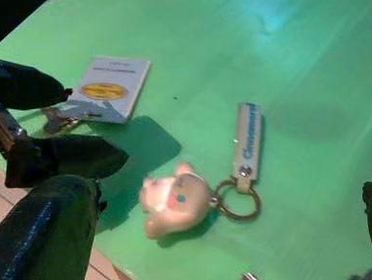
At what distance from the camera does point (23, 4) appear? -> 0.157 meters.
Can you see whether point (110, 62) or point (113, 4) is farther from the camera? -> Point (113, 4).
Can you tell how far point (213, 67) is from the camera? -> 0.315 meters.
